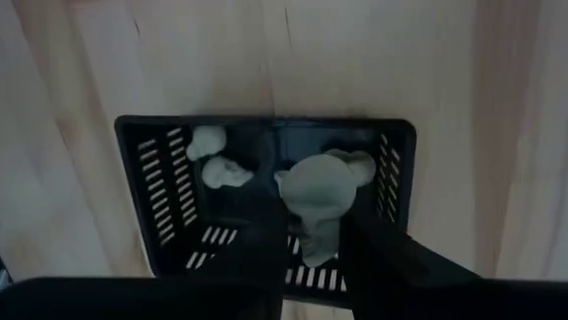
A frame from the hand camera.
Q: How far is the spot at pixel column 416, row 47 from the spot at pixel column 514, row 266?
1. 15.3 centimeters 2. 10.8 centimeters
A: 1
Q: What's the distance to the spot at pixel column 320, row 177 from the camera position?
1. 14.4 centimeters 2. 6.1 centimeters 3. 3.9 centimeters 4. 9.3 centimeters
A: 4
Q: Estimate the camera's range to the spot at pixel column 190, row 138.
1. 13.0 centimeters 2. 21.9 centimeters
A: 2
Q: The spot at pixel column 416, row 47 vs the spot at pixel column 546, row 264: is the first one farther from the camera?
1. Yes 2. No
A: 2
Q: Would you say the spot at pixel column 514, row 266 lies more than 32 centimeters from where the camera is?
1. No 2. Yes
A: 1
Q: Find the depth of the spot at pixel column 387, row 76.
1. 58.4 centimeters 2. 32.7 centimeters 3. 18.3 centimeters 4. 10.3 centimeters
A: 3
Q: Can you tell how far the spot at pixel column 229, row 90 is from the camera?
1. 20.8 centimeters 2. 39.0 centimeters
A: 1
